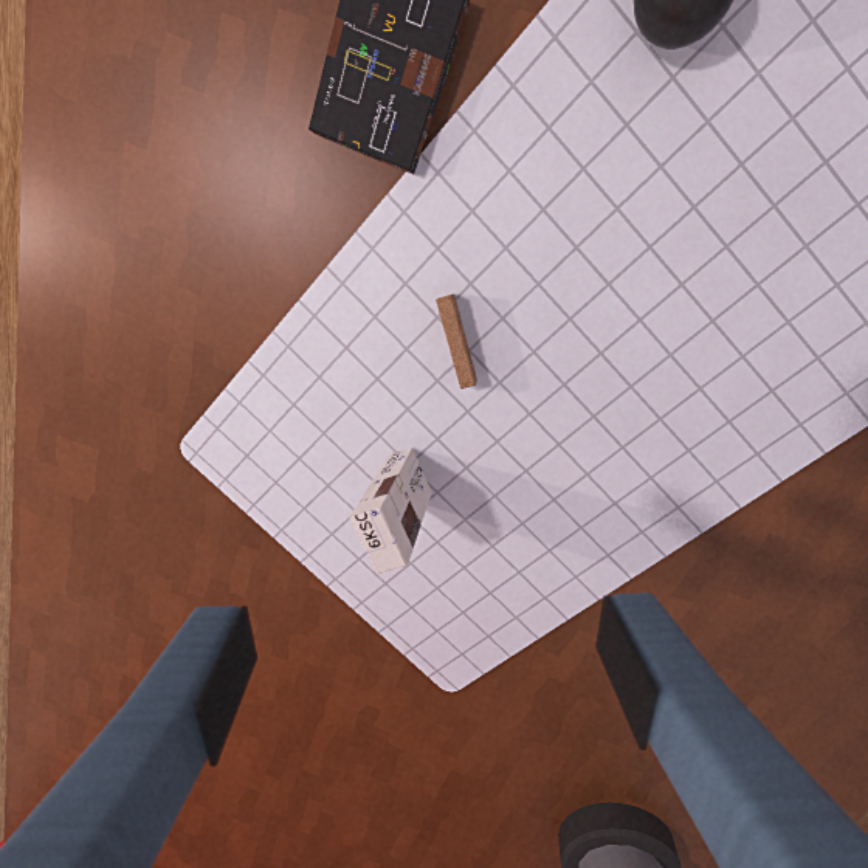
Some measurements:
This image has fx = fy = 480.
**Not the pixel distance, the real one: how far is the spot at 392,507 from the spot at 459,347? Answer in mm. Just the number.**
93

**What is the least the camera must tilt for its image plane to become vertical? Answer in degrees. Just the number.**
69

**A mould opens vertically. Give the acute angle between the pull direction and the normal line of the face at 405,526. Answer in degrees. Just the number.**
90

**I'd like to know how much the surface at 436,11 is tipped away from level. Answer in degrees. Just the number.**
0

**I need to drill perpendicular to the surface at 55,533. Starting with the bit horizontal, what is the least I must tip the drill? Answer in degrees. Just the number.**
90

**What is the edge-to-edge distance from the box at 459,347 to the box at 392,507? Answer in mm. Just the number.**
52

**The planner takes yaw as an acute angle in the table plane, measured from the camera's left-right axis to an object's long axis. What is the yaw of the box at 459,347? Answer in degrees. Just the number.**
74

